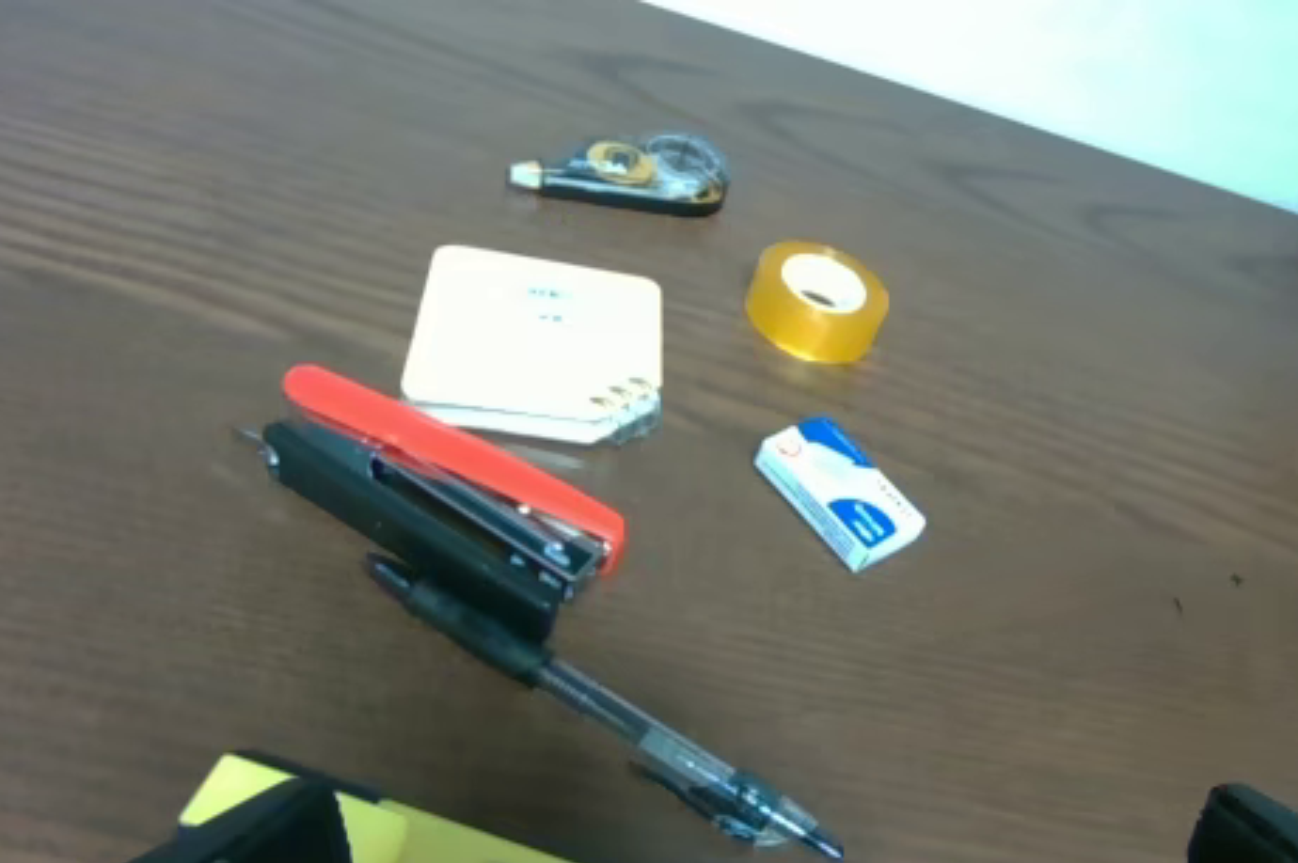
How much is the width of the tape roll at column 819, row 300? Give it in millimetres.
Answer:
I'd estimate 51 millimetres.
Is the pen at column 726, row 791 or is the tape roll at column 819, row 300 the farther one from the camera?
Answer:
Looks like the tape roll.
